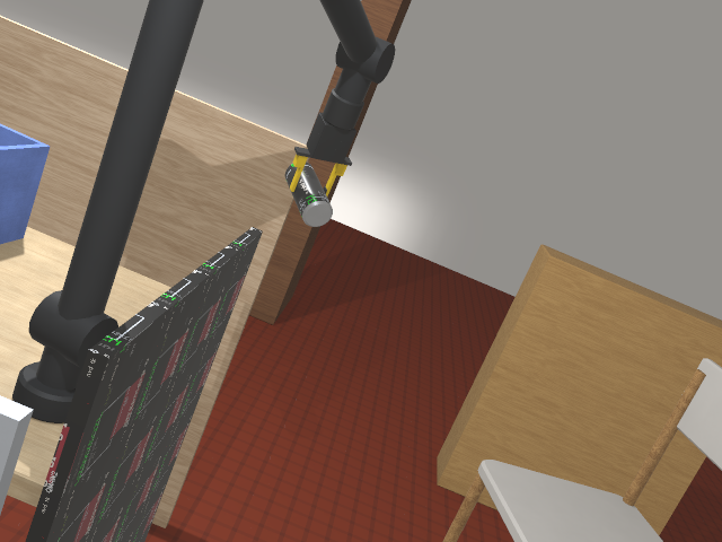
**does point 590,453 sit further than 2 meters away from the lens**
yes

**depth from camera for the can at 310,197**
1.24 meters

**What's the depth to point 183,191?**
1.55 meters

**Tell me how far into the scene point 85,347 sits, measured from the camera.**
0.81 meters

